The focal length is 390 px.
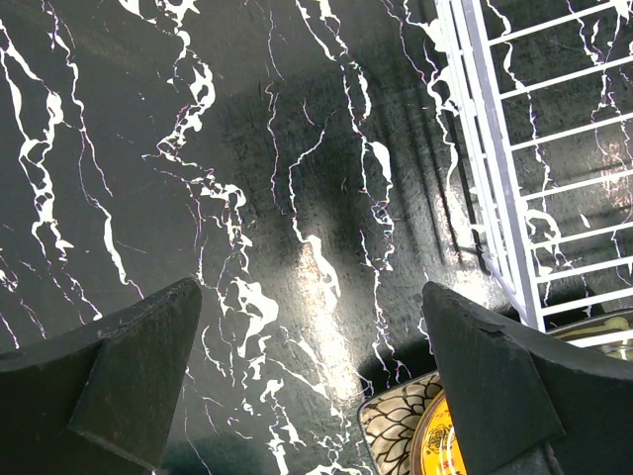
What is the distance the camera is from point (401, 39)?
234 millimetres

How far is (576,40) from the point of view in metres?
0.225

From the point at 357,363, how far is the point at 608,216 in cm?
18.7

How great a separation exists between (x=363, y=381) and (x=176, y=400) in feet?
0.567

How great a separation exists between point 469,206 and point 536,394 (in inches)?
7.29

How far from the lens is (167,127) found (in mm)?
256

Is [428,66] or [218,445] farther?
[218,445]

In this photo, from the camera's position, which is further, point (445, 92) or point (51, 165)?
point (51, 165)

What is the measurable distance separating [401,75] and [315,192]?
0.090 m

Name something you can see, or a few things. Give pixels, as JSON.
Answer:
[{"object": "rack", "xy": [498, 147]}]

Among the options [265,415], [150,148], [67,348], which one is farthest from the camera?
[265,415]

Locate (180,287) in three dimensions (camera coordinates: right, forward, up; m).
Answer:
(-0.047, 0.131, -0.016)

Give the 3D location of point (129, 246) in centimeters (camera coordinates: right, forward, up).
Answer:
(-13.4, 27.2, -0.4)

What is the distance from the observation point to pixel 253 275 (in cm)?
26.7

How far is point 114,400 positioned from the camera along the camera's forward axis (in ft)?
0.277

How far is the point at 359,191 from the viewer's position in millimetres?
251

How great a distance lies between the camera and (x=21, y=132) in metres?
0.266

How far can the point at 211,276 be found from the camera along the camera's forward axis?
0.270m
